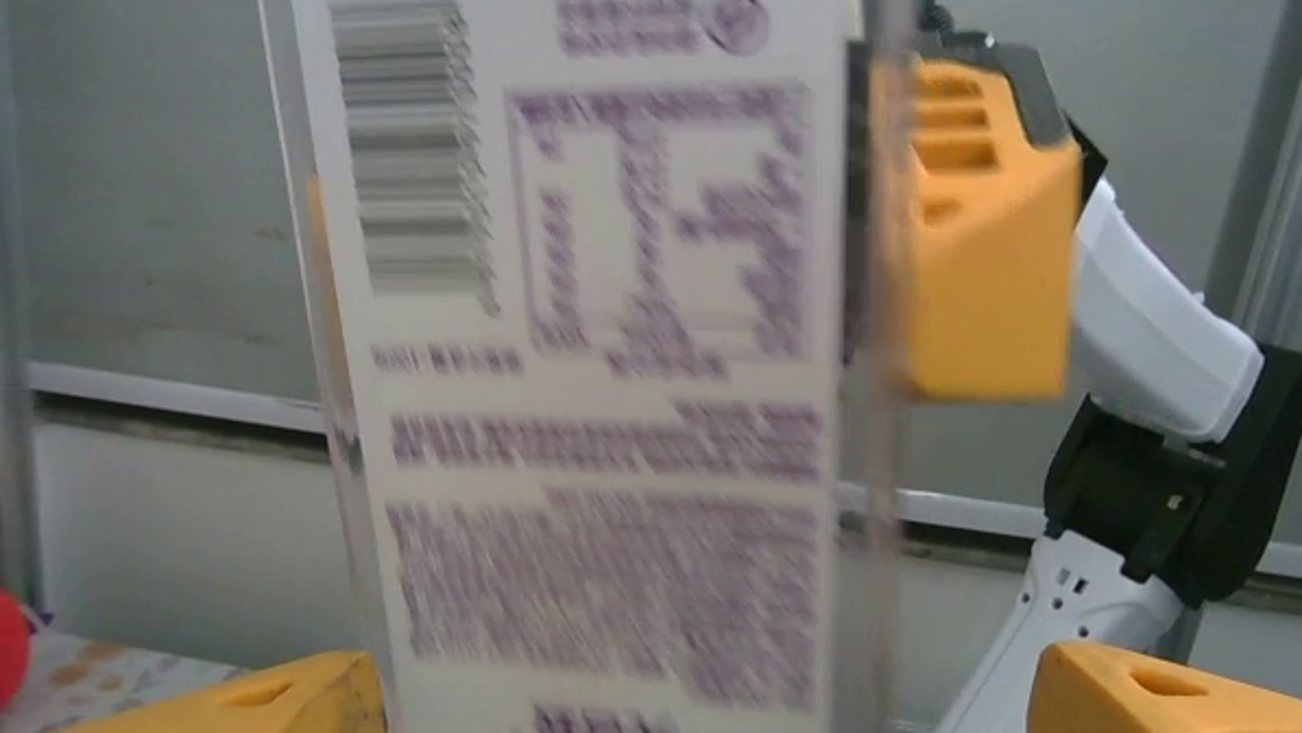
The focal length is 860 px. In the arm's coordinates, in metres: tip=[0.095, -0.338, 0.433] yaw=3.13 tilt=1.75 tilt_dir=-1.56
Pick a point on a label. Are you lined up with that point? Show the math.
Label: pixel (579, 140)
Going straight down, the gripper lands at: (706, 691)
Offset right in the image ≈ -0.018 m
Offset up in the image ≈ 0.004 m
Image right, in the arm's axes = (cos(yaw), sin(yaw)) = (cos(3.13), sin(3.13)) = (-1.000, 0.012)
Image up, in the arm's axes = (-sin(yaw), cos(yaw)) = (-0.012, -1.000)
Move = offset right * image right + offset up * image up = -0.018 * (-1.000, 0.012) + 0.004 * (-0.012, -1.000) = (0.018, -0.004) m
Target = tip + move = (0.095, -0.338) + (0.018, -0.004) = (0.113, -0.342) m
Length of the move = sqrt(0.018^2 + (-0.004)^2) = 0.018 m
Lined up (within 0.02 m)? 0.018 < 0.02, so yes
